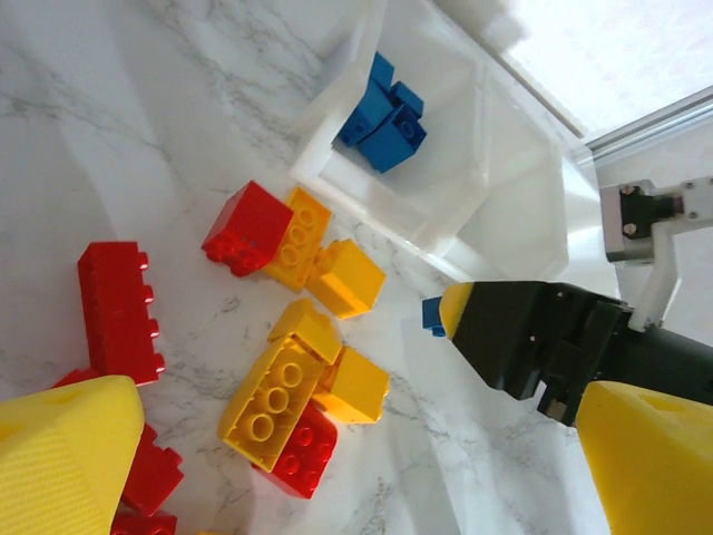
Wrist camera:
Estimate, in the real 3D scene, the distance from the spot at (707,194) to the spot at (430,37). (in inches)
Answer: 9.6in
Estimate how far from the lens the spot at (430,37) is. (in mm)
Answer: 355mm
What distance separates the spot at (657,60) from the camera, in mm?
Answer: 640mm
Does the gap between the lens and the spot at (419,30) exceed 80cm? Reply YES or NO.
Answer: NO
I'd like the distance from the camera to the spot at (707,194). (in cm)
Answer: 19.3cm
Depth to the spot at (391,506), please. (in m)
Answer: 0.287m
